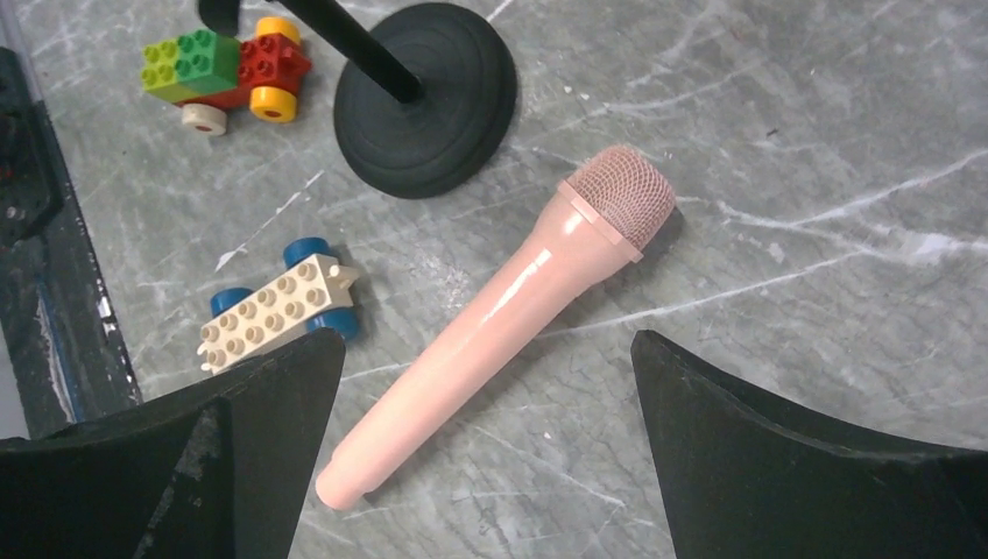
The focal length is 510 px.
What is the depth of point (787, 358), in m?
0.217
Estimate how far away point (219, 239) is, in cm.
35.3
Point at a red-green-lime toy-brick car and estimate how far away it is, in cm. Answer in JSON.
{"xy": [211, 72], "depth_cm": 30.7}
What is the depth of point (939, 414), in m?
0.195
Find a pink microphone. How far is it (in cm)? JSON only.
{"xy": [605, 214], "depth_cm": 20.7}
